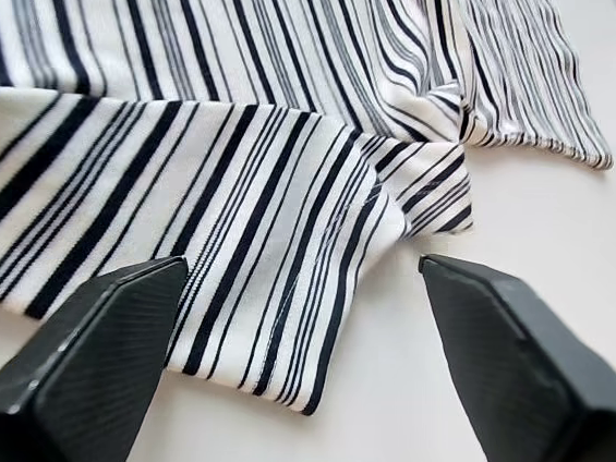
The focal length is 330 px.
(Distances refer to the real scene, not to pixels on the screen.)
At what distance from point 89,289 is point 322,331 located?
7.4cm

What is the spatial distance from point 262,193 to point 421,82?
0.113 m

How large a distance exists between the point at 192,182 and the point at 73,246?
0.128 ft

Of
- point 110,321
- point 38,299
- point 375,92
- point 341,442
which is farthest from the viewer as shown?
point 375,92

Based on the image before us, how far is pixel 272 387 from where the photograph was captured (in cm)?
10.6

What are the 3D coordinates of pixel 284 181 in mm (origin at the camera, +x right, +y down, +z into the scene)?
(-9, -18, 124)

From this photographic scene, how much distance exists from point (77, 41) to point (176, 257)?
0.075 metres

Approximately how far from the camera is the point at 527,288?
2.60 inches

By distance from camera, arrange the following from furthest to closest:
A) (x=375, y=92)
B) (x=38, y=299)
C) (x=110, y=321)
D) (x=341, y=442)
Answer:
(x=375, y=92) > (x=341, y=442) > (x=38, y=299) > (x=110, y=321)

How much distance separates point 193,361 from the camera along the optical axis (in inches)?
3.94

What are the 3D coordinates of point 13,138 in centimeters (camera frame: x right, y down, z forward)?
(-7.7, -2.4, 8.7)

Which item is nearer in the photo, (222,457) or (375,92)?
(222,457)

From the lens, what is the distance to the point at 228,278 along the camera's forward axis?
110 millimetres

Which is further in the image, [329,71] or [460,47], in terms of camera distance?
[460,47]

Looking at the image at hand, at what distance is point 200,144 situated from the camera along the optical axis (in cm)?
11.4

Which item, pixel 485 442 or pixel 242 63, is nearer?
pixel 485 442

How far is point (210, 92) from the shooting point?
123 millimetres

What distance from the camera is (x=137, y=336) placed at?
0.236 ft

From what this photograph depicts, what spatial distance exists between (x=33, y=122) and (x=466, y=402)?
0.131 meters

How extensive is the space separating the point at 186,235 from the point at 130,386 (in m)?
0.050

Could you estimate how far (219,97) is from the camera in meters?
0.124

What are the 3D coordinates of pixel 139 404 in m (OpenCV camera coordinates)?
(-0.037, 0.039, 0.072)

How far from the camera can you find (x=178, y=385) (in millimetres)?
99
